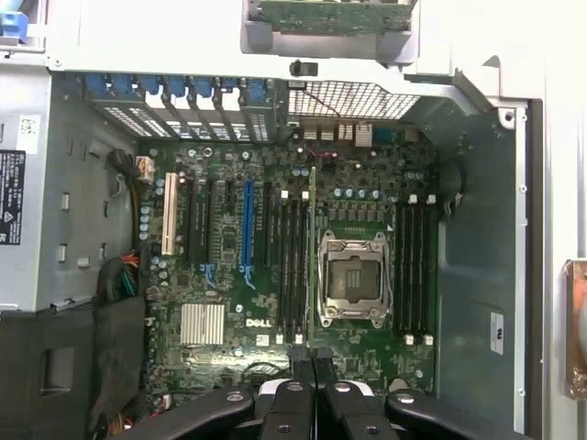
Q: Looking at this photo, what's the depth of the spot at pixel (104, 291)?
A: Its depth is about 312 mm.
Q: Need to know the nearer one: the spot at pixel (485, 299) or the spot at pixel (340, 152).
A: The spot at pixel (485, 299) is closer.
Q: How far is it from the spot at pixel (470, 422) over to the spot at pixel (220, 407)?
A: I'd say 58 mm.
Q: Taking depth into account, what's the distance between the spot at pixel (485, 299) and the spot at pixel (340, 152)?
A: Straight line: 202 mm.
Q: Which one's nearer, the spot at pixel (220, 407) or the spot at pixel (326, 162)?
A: Should be the spot at pixel (220, 407).
